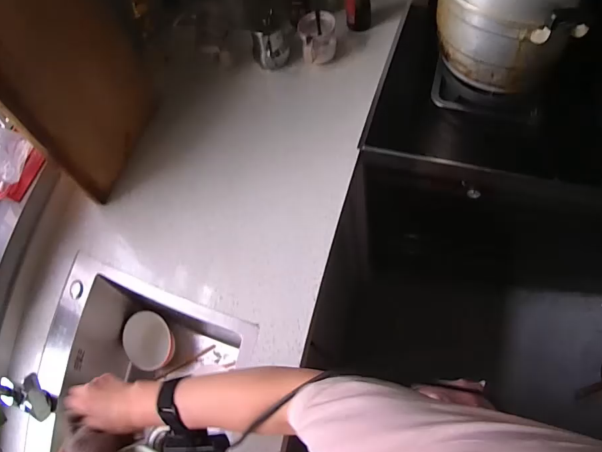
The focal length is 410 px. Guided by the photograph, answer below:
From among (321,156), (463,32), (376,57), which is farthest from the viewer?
(376,57)

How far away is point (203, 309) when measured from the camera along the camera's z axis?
2.302 feet

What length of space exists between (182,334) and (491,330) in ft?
3.361

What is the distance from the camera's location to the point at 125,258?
30.43 inches

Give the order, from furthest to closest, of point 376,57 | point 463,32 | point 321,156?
point 376,57, point 321,156, point 463,32

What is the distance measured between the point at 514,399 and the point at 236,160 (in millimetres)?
1174

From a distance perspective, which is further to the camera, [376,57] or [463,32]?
[376,57]

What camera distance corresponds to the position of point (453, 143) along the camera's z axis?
3.023ft

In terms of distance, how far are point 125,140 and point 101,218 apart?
180mm

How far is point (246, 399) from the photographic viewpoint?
32.7 centimetres

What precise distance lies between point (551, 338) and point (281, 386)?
4.202 ft

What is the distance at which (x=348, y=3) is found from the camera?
2.902 feet

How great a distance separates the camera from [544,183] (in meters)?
0.945

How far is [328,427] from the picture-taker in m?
0.252

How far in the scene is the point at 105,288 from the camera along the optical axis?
2.547 feet

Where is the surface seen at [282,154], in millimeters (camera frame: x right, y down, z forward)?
(-39, -141, 823)

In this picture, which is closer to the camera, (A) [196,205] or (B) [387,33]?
(A) [196,205]

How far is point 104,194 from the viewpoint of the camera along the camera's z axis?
0.832m

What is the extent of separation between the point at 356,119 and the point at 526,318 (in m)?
1.004

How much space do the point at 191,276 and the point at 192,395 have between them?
39.3 cm

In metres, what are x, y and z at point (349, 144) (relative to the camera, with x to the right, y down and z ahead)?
(0.097, -0.161, 0.803)

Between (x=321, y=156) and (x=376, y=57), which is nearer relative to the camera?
(x=321, y=156)

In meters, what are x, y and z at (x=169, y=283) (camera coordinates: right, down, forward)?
(-0.250, 0.112, 0.734)
